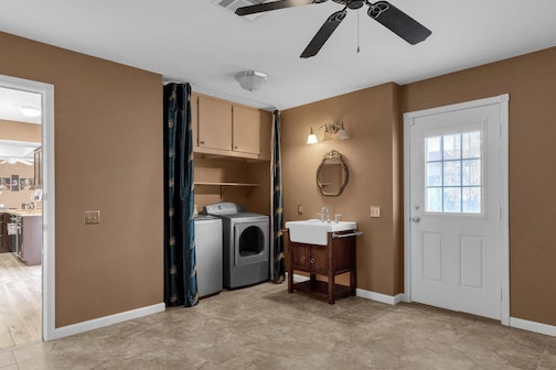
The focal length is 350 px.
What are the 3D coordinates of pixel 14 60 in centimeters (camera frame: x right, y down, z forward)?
(-211, -100, 267)

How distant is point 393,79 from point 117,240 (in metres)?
3.37

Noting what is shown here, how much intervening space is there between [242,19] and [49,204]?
2175 mm

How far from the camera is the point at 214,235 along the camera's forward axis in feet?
13.9

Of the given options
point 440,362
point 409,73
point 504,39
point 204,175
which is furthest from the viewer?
point 204,175

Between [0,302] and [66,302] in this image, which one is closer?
[66,302]

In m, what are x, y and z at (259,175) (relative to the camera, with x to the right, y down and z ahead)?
(-0.29, -0.14, 5.32)

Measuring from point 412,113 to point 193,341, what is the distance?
10.9ft

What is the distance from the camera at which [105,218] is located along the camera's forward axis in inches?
124

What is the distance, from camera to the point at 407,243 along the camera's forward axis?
13.3 feet

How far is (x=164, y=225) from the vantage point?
3.74 metres

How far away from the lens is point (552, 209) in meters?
3.17

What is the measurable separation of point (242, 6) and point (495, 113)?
2.64 m

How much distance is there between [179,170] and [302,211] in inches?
75.8

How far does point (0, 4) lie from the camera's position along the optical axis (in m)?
2.27

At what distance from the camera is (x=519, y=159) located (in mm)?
3353

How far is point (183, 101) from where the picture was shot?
12.6 feet

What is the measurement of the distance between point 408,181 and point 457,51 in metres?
1.42

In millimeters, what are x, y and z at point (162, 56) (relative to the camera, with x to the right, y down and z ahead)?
(-1076, -1190, 3191)

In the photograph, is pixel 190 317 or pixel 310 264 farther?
pixel 310 264

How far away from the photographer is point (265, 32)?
2.78m

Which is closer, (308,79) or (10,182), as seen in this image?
(308,79)

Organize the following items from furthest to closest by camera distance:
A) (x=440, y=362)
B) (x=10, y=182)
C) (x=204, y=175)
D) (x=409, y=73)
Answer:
1. (x=10, y=182)
2. (x=204, y=175)
3. (x=409, y=73)
4. (x=440, y=362)
